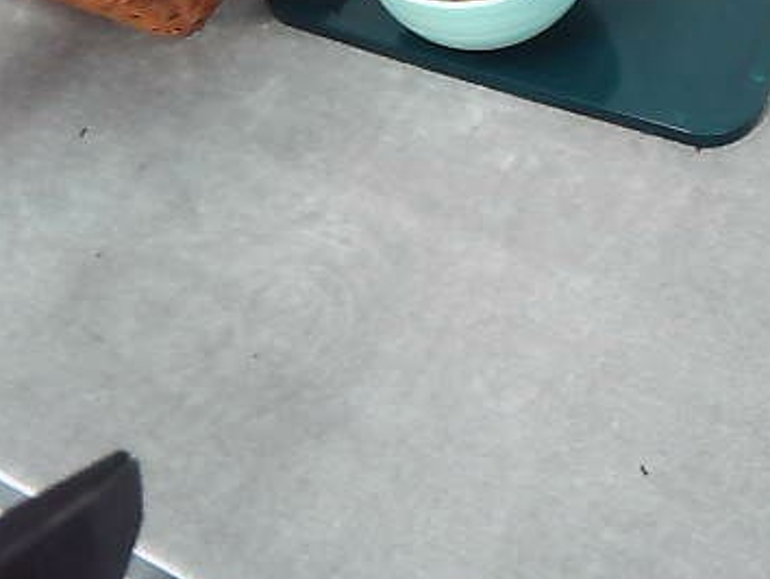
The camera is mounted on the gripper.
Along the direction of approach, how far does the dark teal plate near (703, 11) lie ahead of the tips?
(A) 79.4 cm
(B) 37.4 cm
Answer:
(B)
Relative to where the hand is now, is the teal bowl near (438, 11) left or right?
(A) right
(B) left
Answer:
(B)
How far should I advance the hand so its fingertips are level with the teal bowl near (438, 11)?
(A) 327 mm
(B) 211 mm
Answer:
(A)
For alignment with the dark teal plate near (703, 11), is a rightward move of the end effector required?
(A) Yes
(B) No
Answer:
(A)
